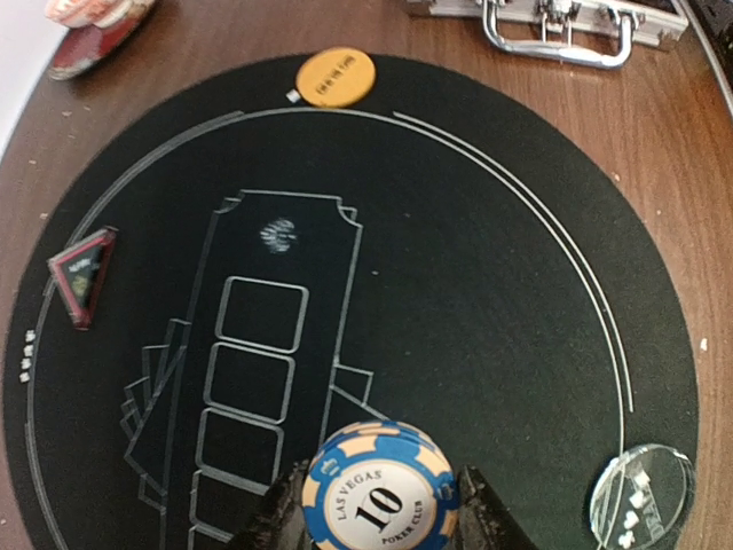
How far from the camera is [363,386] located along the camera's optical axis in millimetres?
175

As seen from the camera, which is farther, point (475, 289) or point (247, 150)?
point (247, 150)

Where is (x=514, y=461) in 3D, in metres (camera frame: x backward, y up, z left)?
(-0.157, -0.080, -0.063)

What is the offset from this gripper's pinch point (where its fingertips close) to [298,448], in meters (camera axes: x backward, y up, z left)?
(-0.079, -0.025, 0.039)

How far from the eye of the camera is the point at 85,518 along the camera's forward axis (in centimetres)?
17.6

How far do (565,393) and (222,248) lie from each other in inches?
7.53

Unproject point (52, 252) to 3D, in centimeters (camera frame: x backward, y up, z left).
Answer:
(-22.4, 2.6, 25.0)

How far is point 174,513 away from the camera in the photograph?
0.171 metres

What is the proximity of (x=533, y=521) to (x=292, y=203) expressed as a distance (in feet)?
0.665

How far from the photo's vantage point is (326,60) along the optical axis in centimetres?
21.6

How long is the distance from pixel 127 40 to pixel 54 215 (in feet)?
0.638

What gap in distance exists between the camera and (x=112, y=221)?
218mm

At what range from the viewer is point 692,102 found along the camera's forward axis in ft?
0.609

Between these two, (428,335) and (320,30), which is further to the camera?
(320,30)

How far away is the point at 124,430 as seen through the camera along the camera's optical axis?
0.186 meters

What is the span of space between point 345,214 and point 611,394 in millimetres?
161

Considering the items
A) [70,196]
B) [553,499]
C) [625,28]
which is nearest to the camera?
[553,499]

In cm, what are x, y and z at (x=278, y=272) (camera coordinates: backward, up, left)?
(-19.3, 0.7, 5.0)

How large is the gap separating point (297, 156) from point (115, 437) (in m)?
0.202

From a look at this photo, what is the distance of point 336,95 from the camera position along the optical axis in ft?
0.689

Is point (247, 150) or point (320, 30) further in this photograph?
point (320, 30)

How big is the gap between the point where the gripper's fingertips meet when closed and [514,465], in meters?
0.094

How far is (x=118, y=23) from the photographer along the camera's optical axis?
28.3 centimetres

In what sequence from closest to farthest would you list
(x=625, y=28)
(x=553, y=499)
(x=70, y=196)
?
(x=553, y=499), (x=625, y=28), (x=70, y=196)

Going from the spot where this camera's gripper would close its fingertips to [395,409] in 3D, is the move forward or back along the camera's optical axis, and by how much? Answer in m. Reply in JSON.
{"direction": "forward", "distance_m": 0.078}

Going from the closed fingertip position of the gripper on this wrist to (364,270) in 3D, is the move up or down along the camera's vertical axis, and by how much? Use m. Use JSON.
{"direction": "up", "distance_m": 0.060}

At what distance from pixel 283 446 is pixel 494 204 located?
159mm
